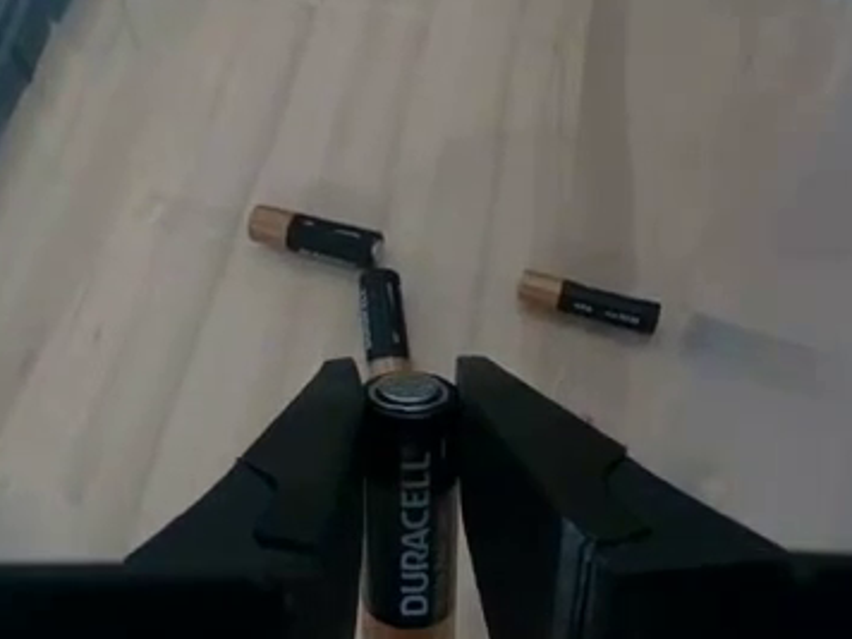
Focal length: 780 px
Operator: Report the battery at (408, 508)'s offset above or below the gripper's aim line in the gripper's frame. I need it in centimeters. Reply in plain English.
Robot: In the eye-in-hand camera, the up/down gap between the gripper's aim and the battery at (408, 508) is 0.6 centimeters down.
